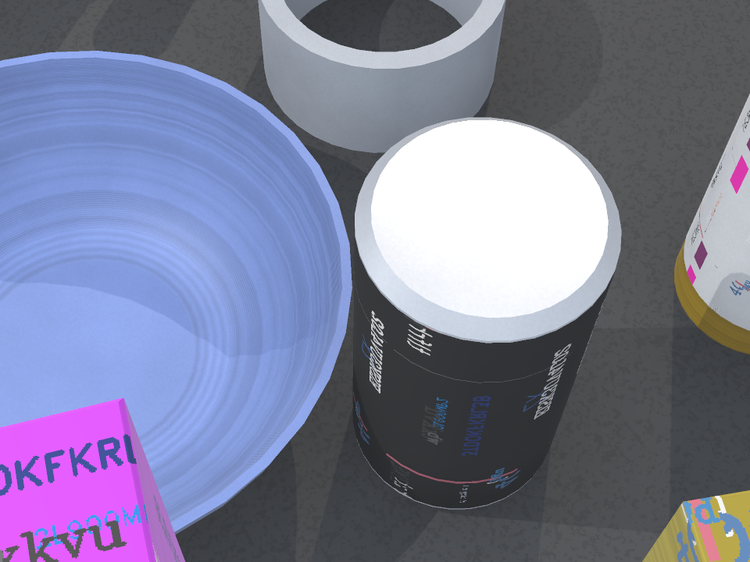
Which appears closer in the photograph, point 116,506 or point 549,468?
point 116,506

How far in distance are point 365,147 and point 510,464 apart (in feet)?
0.49

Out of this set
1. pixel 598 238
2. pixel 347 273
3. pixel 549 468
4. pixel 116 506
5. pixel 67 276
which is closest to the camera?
pixel 116 506

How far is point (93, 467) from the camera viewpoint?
0.17 m

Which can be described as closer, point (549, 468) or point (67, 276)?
point (549, 468)

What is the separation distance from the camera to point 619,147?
460mm

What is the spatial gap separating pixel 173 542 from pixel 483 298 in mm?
103

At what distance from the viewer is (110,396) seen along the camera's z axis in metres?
0.40

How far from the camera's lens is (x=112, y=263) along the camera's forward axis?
42.5 centimetres

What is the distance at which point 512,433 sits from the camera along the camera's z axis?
33.4 centimetres

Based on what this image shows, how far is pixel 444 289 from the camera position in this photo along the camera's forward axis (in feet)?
0.94

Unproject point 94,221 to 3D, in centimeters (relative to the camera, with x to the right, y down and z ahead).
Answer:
(-9.9, -2.1, 43.0)

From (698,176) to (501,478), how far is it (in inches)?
6.17

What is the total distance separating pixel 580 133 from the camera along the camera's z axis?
463mm

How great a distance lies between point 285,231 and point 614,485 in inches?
5.34

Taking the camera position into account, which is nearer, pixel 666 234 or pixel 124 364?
pixel 124 364

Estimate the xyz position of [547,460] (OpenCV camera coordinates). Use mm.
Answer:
(56, 58, 395)

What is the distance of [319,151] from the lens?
1.496 feet

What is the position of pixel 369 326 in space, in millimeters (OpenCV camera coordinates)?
(-2, 12, 313)

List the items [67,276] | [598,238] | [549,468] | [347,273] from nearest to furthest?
[598,238] < [347,273] < [549,468] < [67,276]

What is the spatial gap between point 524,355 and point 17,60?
215 millimetres

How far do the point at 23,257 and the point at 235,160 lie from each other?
83 millimetres

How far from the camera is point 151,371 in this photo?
0.40 meters
